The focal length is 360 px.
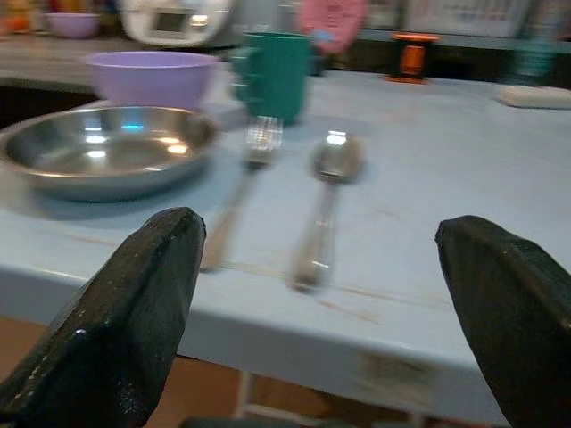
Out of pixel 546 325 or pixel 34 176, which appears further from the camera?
pixel 34 176

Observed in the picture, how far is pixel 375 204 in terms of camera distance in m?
0.26

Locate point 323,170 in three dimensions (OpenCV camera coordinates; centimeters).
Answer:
(3.1, -3.2, 30.1)

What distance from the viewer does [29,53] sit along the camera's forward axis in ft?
2.71

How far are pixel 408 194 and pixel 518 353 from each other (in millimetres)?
221

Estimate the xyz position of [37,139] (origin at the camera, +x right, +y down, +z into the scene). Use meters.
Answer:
(-0.198, -0.055, 0.286)

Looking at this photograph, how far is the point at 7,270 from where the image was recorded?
0.612 ft

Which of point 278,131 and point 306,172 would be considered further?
point 278,131

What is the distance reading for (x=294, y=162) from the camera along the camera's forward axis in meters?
0.32

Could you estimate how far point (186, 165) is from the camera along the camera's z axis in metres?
0.25

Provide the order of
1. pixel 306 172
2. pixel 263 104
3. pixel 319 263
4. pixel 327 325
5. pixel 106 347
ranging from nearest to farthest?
pixel 106 347, pixel 327 325, pixel 319 263, pixel 306 172, pixel 263 104

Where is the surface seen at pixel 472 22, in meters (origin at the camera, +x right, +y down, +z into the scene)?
(0.388, -0.388, 0.754)

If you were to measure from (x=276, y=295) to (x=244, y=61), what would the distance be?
257mm

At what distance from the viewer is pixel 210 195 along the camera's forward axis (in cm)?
25.9

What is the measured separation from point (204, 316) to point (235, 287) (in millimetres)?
21

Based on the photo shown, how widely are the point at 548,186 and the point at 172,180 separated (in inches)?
12.02

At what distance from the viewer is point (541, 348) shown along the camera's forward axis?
0.203ft

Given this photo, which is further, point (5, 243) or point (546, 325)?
point (5, 243)

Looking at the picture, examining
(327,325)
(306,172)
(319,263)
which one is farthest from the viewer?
(306,172)

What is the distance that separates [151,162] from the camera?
299 millimetres

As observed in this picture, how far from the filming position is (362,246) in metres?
0.22

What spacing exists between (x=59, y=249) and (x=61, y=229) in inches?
0.84

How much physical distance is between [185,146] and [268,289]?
7.46 inches
